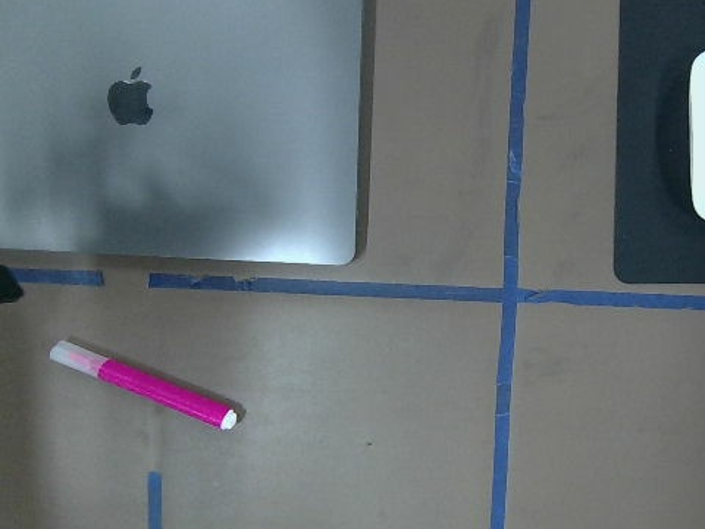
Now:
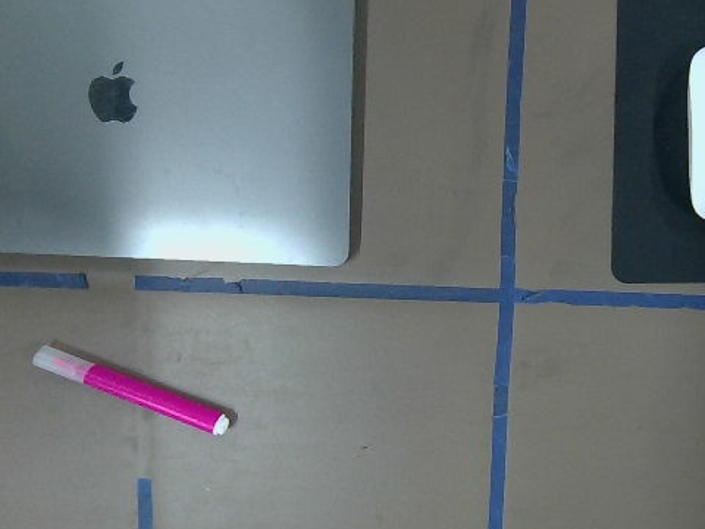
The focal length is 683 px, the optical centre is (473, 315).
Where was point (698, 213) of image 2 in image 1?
[699, 215]
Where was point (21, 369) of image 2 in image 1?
[39, 363]
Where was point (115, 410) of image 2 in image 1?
[127, 404]
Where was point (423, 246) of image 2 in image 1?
[428, 246]
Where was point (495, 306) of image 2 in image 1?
[498, 305]
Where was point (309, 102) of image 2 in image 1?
[318, 105]
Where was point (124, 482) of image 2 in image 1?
[135, 475]
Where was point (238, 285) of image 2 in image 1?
[248, 284]
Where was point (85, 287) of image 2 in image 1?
[101, 284]
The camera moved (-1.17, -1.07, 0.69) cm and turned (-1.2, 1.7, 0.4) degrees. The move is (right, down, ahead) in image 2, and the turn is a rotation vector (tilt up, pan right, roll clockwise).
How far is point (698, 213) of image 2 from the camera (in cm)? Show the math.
In image 1: (699, 215)
Lens distortion: small
Without the rotation = (699, 215) rotated by (1.2, -1.7, -0.4) degrees = (677, 200)
Disparity in x = 677 - 698 = -21 px
Pixels from centre = 677 - 473 = 204 px
Depth = (focal length × move right - pixels from centre × move ahead) / disparity = (683 × (-1.17) - 204 × 0.69) / (-21) = (-799.11 - 140.76) / (-21) = -939.87 / (-21) = 44.8 cm
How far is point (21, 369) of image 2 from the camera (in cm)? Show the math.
In image 1: (39, 363)
Lens distortion: small
Without the rotation = (39, 363) rotated by (1.2, -1.7, -0.4) degrees = (11, 353)
Disparity in y = 353 - 369 = -16 px
Pixels from centre = 353 - 315 = 38 px
Depth = (focal length × move down - pixels from centre × move ahead) / disparity = (683 × (-1.07) - 38 × 0.69) / (-16) = (-730.81 - 26.22) / (-16) = -757.03 / (-16) = 47.3 cm
